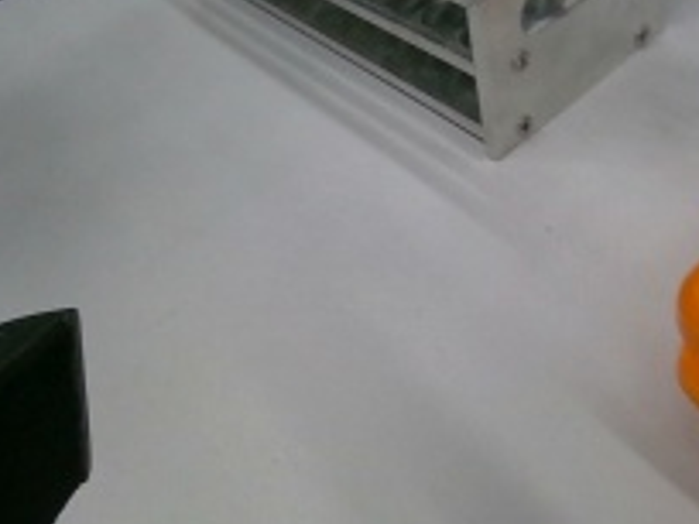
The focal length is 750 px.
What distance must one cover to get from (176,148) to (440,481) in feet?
0.69

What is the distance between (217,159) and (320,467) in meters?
0.17

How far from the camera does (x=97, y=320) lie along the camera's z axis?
11.82 inches

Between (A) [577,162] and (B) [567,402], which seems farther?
(A) [577,162]

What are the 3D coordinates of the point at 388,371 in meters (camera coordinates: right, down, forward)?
(0.013, 0.037, 0.251)

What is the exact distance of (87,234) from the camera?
13.17 inches

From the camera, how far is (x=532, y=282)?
0.26m

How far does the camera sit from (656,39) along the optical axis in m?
0.32

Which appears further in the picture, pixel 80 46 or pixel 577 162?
pixel 80 46

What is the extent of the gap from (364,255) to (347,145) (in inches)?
2.52

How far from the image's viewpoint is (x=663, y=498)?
0.20m

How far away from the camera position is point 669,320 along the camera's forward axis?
23.5 centimetres

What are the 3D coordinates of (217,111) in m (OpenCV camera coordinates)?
(-0.064, -0.073, 0.366)

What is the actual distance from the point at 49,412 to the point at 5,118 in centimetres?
37.3

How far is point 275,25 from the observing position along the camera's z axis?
0.40m

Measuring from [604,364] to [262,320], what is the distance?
0.403ft

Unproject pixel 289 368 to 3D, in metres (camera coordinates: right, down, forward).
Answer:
(-0.021, 0.038, 0.262)

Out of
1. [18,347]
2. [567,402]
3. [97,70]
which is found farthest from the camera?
[97,70]

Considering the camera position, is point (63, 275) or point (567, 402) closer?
point (567, 402)

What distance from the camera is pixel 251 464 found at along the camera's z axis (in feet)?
0.80

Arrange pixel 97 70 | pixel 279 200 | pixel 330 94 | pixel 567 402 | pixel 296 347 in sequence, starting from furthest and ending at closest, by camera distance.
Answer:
pixel 97 70 > pixel 330 94 > pixel 279 200 > pixel 296 347 > pixel 567 402

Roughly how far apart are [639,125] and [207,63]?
0.726ft

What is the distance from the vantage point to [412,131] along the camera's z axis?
321 millimetres
